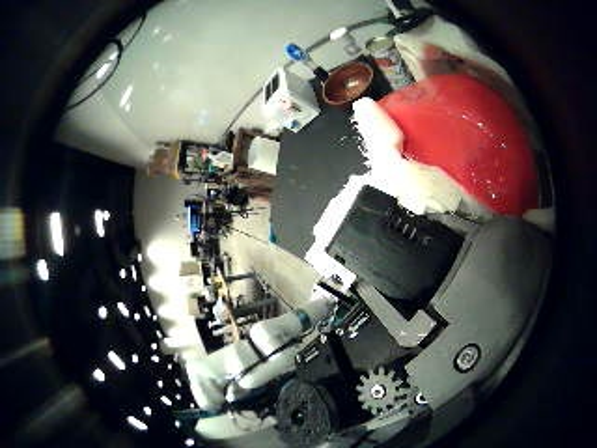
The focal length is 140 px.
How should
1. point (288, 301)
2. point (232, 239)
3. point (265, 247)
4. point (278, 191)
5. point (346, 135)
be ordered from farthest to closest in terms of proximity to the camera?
1. point (232, 239)
2. point (265, 247)
3. point (288, 301)
4. point (278, 191)
5. point (346, 135)

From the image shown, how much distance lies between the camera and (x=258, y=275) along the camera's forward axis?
2552mm

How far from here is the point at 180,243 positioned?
4.31 metres

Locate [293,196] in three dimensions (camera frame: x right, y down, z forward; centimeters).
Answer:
(-1.0, -10.5, 60.3)

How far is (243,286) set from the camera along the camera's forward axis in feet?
10.43

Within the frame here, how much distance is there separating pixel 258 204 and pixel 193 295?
4.61m

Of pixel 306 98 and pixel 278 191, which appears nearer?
pixel 306 98

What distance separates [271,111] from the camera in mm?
450

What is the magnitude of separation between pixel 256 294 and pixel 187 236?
12.825 feet

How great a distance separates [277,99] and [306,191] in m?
0.37

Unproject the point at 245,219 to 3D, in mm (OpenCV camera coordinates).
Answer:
(-1167, -46, 3141)

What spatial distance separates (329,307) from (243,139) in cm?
144.6

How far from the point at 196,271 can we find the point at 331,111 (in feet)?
18.85

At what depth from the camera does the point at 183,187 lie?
4.24 m

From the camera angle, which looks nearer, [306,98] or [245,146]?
[306,98]

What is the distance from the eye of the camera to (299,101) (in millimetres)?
415

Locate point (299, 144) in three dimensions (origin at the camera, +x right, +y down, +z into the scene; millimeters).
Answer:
(14, -339, 579)

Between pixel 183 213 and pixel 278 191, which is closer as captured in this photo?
pixel 278 191

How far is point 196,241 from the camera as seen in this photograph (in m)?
4.73

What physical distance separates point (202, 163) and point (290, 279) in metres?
1.71

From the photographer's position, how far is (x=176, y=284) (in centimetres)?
403.5

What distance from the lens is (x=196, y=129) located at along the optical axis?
1.17 m

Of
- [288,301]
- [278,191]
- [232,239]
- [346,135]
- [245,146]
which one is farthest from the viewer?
[232,239]
